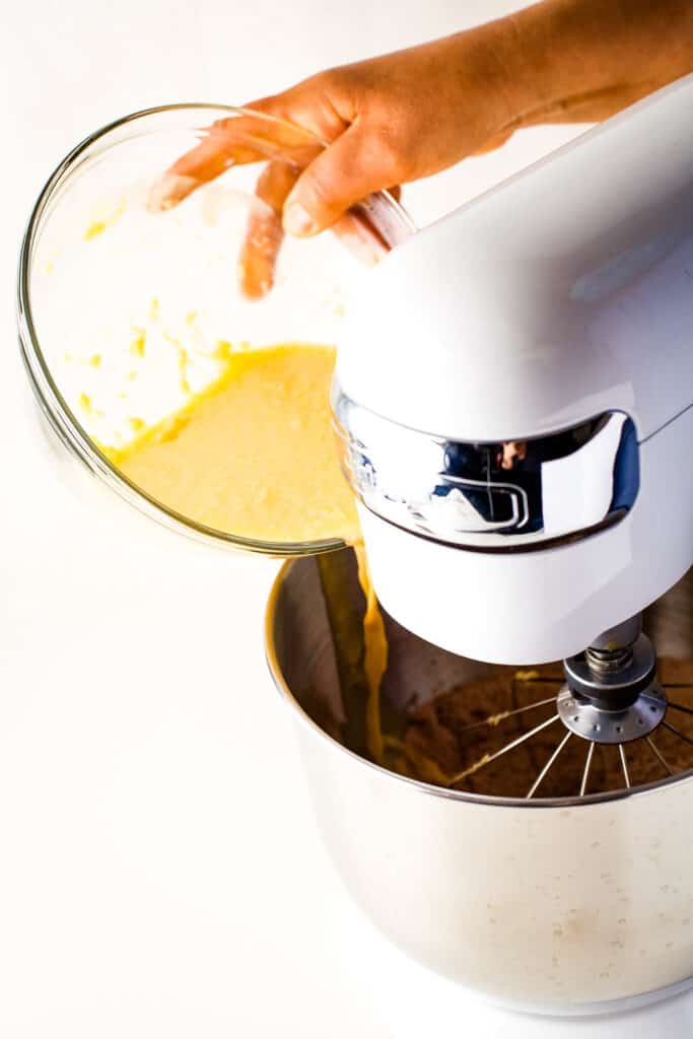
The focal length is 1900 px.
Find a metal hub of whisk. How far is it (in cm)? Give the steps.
Pixel: (613, 689)
Edge pixels: (595, 742), (638, 617)
Apparent size = √((638 − 595)² + (742 − 617)²) = 132 px
Physical size ≈ 6.6 cm
Distance from the camera = focal length × physical size ÷ apparent size = 1900 × 6.6 ÷ 132 = 95.0 cm
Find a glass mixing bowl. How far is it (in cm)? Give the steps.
Pixel: (168, 286)
Edge pixels: (66, 444), (277, 121)
Apparent size = √((277 − 66)² + (444 − 121)²) = 386 px
Physical size ≈ 20.9 cm
Distance from the camera = focal length × physical size ÷ apparent size = 1900 × 20.9 ÷ 386 = 102.9 cm
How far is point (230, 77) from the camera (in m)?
1.350
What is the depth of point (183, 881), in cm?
107.1
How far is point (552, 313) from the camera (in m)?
0.727
